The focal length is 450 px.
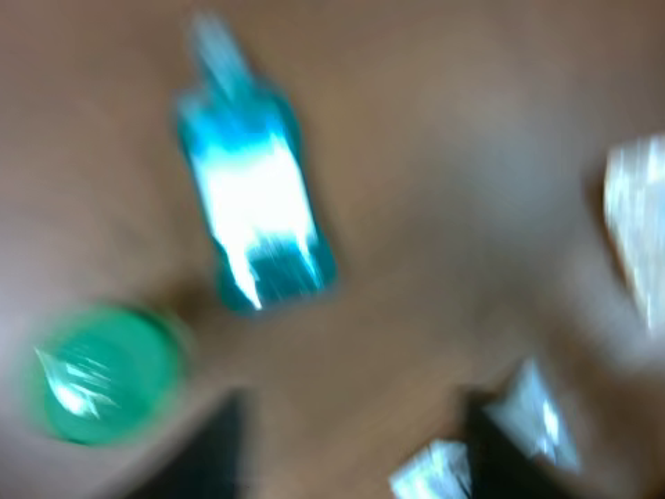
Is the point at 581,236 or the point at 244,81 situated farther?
the point at 581,236

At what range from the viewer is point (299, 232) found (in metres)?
0.309

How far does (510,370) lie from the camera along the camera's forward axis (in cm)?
35.6

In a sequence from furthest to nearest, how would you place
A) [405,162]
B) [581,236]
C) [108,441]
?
[581,236]
[405,162]
[108,441]

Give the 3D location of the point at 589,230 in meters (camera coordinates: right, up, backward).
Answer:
(0.224, 0.016, -0.378)

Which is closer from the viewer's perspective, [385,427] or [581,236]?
[385,427]

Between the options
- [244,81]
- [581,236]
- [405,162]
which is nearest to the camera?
[244,81]

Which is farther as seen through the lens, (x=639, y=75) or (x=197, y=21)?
(x=639, y=75)

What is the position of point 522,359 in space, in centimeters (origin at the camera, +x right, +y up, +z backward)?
(15.6, -9.0, -35.8)

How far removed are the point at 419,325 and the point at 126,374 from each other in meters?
0.204

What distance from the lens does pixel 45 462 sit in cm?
28.9

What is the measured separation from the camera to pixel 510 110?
1.206 ft

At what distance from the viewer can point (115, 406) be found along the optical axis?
22.4 centimetres

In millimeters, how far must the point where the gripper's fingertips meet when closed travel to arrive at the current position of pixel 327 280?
227

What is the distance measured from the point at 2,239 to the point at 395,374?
27.8 centimetres

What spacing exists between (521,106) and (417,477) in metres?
0.311

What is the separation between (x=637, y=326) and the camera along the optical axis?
38.2 centimetres

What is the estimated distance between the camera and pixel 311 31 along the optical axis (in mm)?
337

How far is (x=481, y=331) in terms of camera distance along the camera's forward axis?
352mm

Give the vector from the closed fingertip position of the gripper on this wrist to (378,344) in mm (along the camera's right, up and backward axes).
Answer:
(31, -37, -240)

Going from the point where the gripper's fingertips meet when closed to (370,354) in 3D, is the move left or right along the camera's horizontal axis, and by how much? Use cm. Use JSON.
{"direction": "right", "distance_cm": 2.5}

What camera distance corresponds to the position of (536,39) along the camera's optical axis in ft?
1.236

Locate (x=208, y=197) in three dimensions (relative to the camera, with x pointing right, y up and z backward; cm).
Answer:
(-7.7, 3.2, -28.4)

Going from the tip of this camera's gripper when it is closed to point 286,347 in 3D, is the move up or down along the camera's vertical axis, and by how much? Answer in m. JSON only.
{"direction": "down", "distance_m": 0.036}

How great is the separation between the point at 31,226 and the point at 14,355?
81mm

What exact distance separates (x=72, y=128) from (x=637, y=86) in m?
0.467
